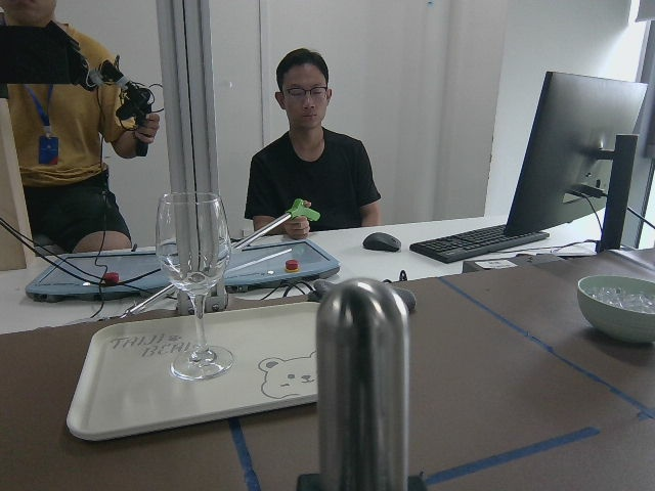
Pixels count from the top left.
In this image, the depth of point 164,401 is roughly 0.483 metres.
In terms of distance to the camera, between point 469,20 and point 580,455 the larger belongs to point 469,20.
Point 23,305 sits 0.960 metres from the camera.
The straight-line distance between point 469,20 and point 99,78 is 1.871 metres.
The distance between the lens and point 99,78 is 1.144 metres.
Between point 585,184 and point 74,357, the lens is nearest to point 74,357.
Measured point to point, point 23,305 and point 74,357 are 0.506 metres apart.
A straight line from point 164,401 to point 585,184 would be 1.012 metres long.
